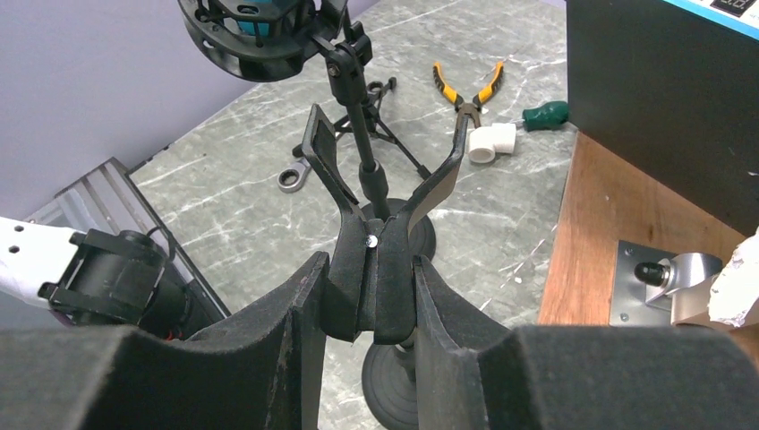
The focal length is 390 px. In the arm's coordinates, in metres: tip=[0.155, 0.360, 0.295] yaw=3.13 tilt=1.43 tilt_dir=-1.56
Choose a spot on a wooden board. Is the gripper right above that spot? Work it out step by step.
Wooden board: pixel (620, 206)
Going straight down, the gripper lands at: (371, 261)
Error right in the picture ≈ 0.238 m
Error up in the picture ≈ 0.182 m
Picture right, in the arm's axes = (cos(yaw), sin(yaw)) = (cos(3.13), sin(3.13)) = (-1.000, 0.012)
Picture up, in the arm's axes = (-sin(yaw), cos(yaw)) = (-0.012, -1.000)
Move = error right · picture right + error up · picture up = 0.238 · (-1.000, 0.012) + 0.182 · (-0.012, -1.000) = (-0.240, -0.179) m
Goal = tip + move = (0.155, 0.360) + (-0.240, -0.179) = (-0.085, 0.181) m
Length of the move = √((-0.240)² + (-0.179)²) = 0.299 m
Lined up (within 0.02 m)? 0.299 ≥ 0.02, so no
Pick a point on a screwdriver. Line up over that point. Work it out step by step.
Screwdriver: pixel (546, 116)
Going straight down, the gripper lands at: (371, 261)
Error right in the picture ≈ 0.180 m
Error up in the picture ≈ 0.318 m
Picture right, in the arm's axes = (cos(yaw), sin(yaw)) = (cos(3.13), sin(3.13)) = (-1.000, 0.012)
Picture up, in the arm's axes = (-sin(yaw), cos(yaw)) = (-0.012, -1.000)
Move = error right · picture right + error up · picture up = 0.180 · (-1.000, 0.012) + 0.318 · (-0.012, -1.000) = (-0.184, -0.316) m
Goal = tip + move = (0.155, 0.360) + (-0.184, -0.316) = (-0.029, 0.044) m
Length of the move = √((-0.184)² + (-0.316)²) = 0.366 m
Lined up before the move (within 0.02 m)? 0.366 ≥ 0.02, so no
